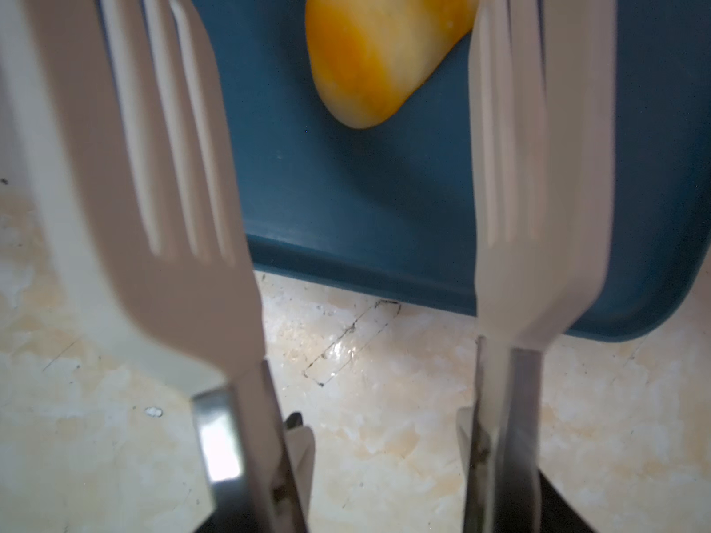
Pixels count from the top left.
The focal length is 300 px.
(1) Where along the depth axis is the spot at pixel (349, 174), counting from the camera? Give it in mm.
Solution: 126 millimeters.
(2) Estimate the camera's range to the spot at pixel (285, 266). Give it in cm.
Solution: 13.0 centimeters.
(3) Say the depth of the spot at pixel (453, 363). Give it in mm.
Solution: 150 millimeters.
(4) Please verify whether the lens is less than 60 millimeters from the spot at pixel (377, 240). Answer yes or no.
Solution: No.
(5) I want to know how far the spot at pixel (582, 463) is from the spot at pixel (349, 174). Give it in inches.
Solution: 7.9 inches.
